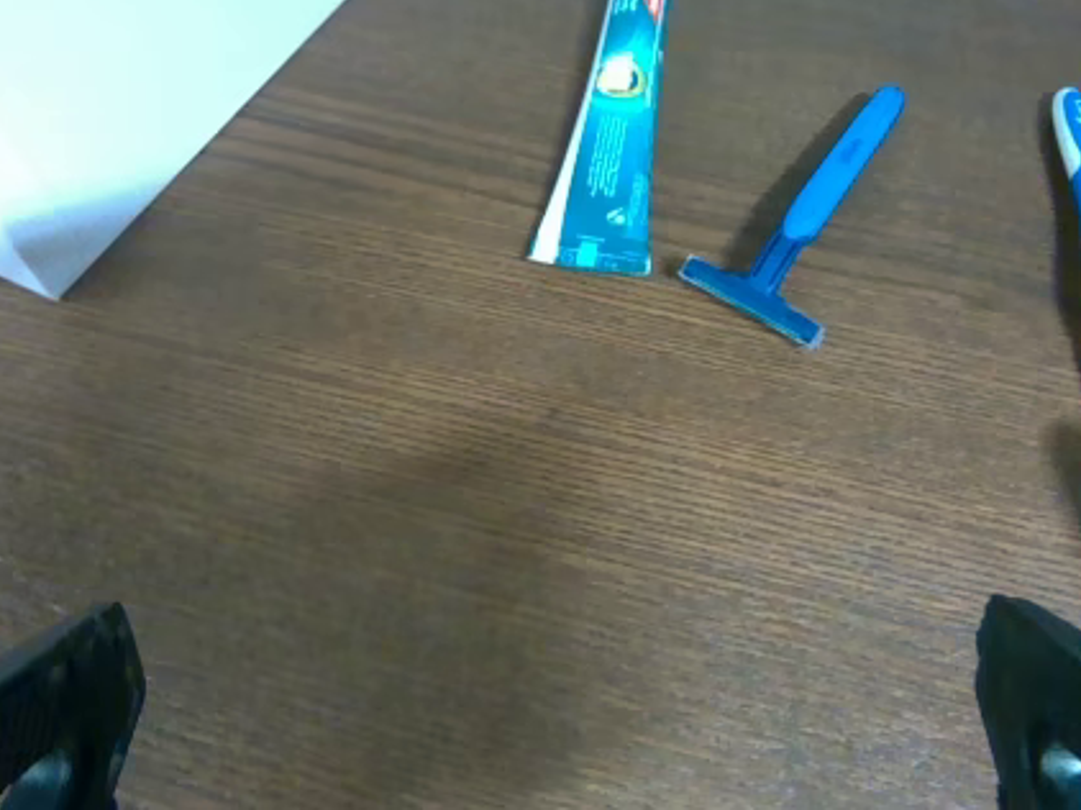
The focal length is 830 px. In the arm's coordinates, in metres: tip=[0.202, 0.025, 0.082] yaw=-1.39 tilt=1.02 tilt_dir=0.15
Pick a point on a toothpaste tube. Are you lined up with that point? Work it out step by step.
Toothpaste tube: pixel (593, 224)
Where the gripper would land if lowered vertically: (512, 762)
Error right in the picture ≈ 0.020 m
Error up in the picture ≈ 0.141 m
Picture right, in the arm's axes = (cos(yaw), sin(yaw)) = (cos(-1.39), sin(-1.39)) = (0.180, -0.984)
Picture up, in the arm's axes = (-sin(yaw), cos(yaw)) = (0.984, 0.180)
Move = error right * picture right + error up * picture up = 0.020 * (0.180, -0.984) + 0.141 * (0.984, 0.180) = (0.142, 0.006) m
Target = tip + move = (0.202, 0.025) + (0.142, 0.006) = (0.344, 0.031) m
Distance to move = sqrt(0.142^2 + 0.006^2) = 0.142 m
Lined up (within 0.02 m)? 0.142 >= 0.02, so no
